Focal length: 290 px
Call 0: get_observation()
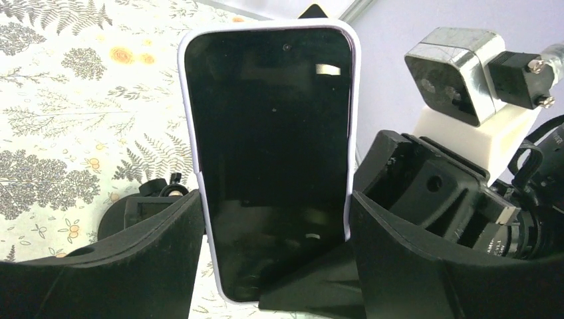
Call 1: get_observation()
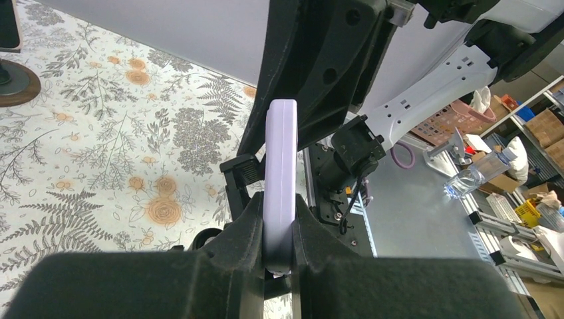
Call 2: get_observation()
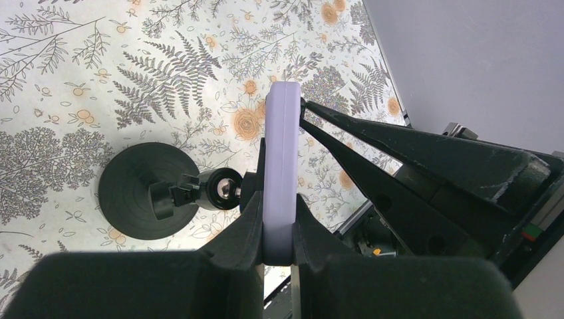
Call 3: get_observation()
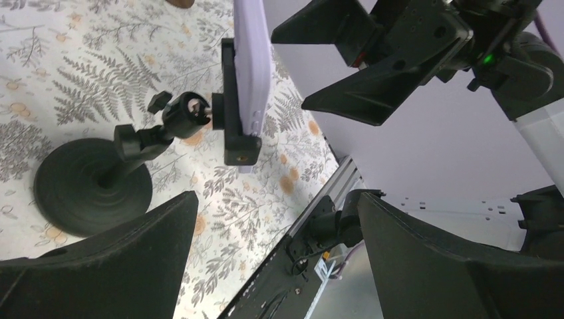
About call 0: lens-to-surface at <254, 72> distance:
0.12 m
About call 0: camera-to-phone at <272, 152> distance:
0.13 m
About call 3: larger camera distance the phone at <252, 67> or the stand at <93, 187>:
the stand
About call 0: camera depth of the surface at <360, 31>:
0.78 m
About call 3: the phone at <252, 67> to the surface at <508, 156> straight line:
0.73 m
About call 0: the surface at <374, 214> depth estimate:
0.11 m
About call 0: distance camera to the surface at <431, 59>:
0.14 m
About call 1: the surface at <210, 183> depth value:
0.45 m
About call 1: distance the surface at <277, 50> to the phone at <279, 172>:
0.10 m
